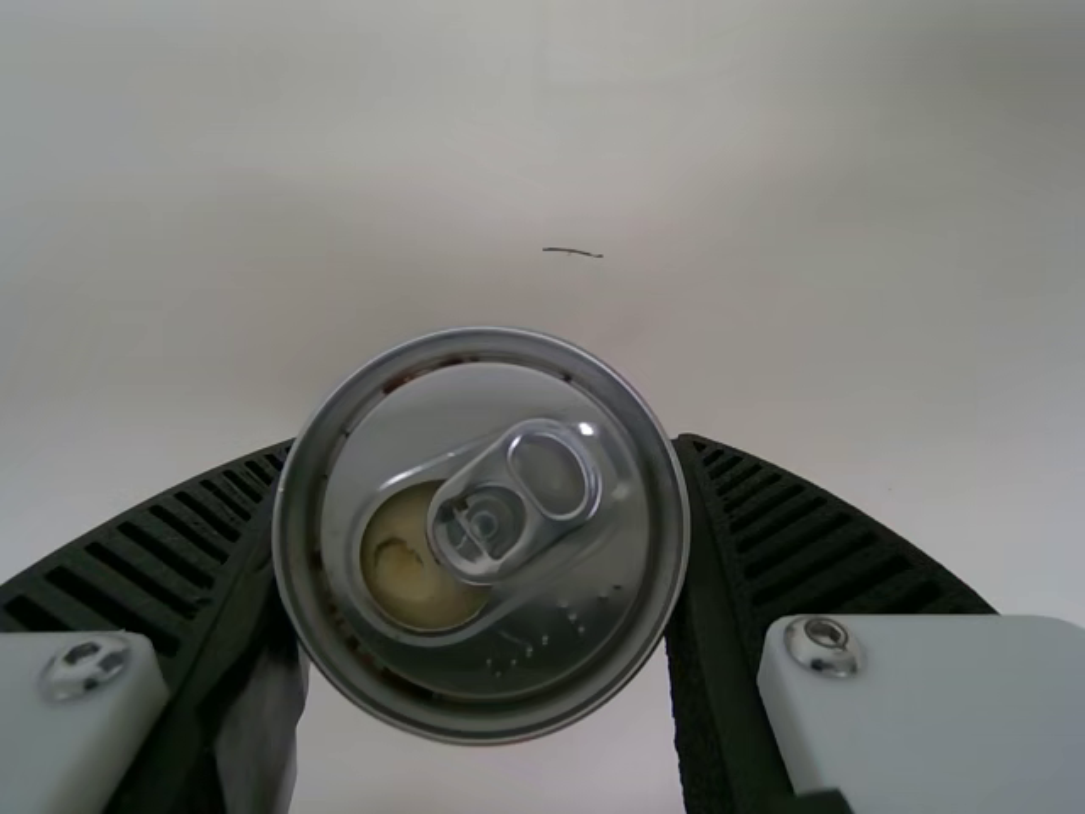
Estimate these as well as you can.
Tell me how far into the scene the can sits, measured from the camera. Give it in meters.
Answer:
0.097 m
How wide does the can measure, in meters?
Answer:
0.059 m
